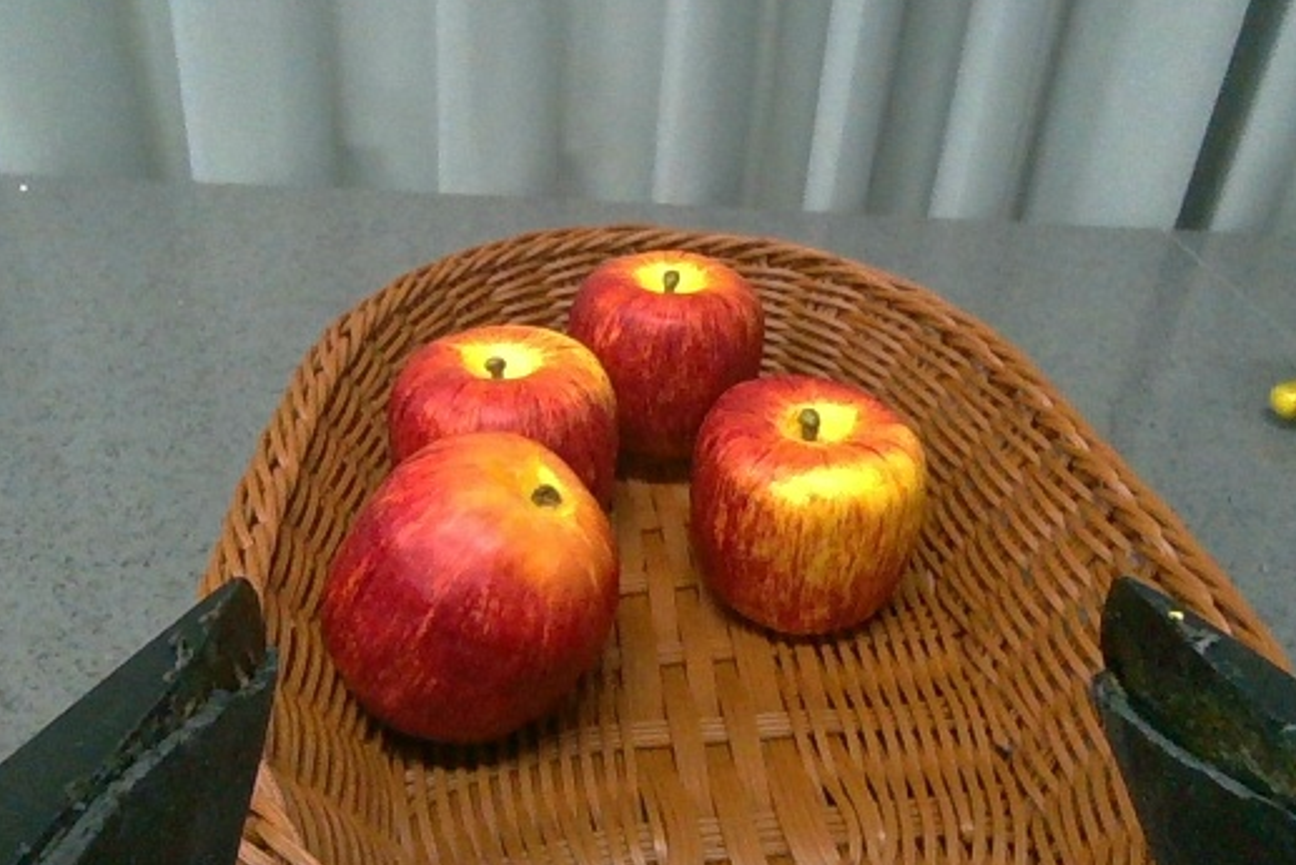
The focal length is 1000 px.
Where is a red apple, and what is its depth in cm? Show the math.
Location: (530, 382)
Edges: (398, 378), (616, 426)
Size in the image = √((616 − 398)² + (426 − 378)²) = 223 px
Real size ≈ 6.8 cm
Depth = focal length × real size ÷ size in the image = 1000 × 6.8 ÷ 223 = 30.5 cm
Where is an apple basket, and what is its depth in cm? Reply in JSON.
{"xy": [891, 793], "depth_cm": 25.0}
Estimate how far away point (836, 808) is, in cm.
24.6
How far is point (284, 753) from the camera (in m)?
0.201
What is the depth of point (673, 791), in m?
0.249
